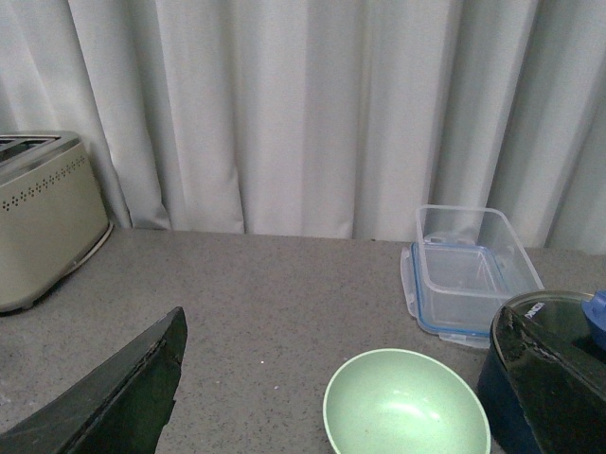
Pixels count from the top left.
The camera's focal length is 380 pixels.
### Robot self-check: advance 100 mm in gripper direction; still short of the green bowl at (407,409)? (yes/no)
yes

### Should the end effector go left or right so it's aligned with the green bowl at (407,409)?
right

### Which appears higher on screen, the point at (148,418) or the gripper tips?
the gripper tips

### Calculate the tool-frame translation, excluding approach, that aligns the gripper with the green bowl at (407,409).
right by 92 mm, down by 257 mm

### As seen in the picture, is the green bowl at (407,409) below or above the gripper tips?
below

